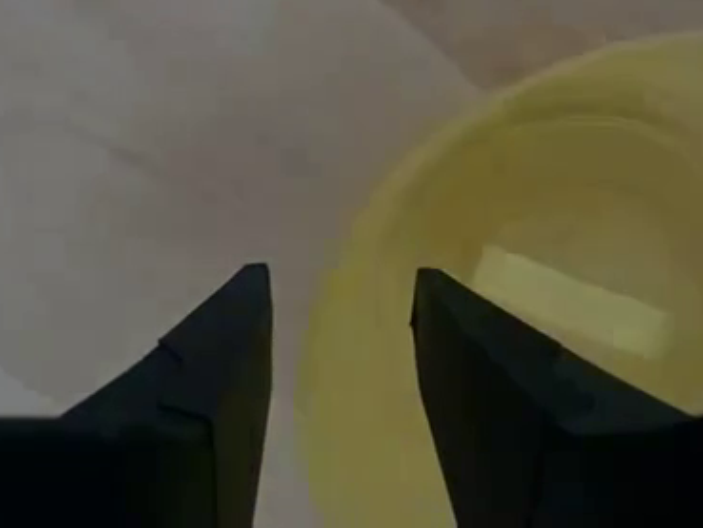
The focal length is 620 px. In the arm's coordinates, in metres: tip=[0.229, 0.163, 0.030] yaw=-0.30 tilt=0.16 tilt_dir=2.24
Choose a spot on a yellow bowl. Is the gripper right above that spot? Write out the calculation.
Yellow bowl: at (583, 254)
Going straight down, the gripper lands at: (347, 228)
Error right in the picture ≈ 0.053 m
Error up in the picture ≈ -0.005 m
Picture right, in the arm's axes = (cos(yaw), sin(yaw)) = (cos(-0.30), sin(-0.30)) = (0.955, -0.296)
Picture up, in the arm's axes = (-sin(yaw), cos(yaw)) = (0.296, 0.955)
Move = error right * picture right + error up * picture up = 0.053 * (0.955, -0.296) + (-0.005) * (0.296, 0.955) = (0.049, -0.020) m
Target = tip + move = (0.229, 0.163) + (0.049, -0.020) = (0.278, 0.143) m
Distance to move = sqrt(0.049^2 + (-0.020)^2) = 0.053 m
Lined up (within 0.02 m)? 0.053 >= 0.02, so no
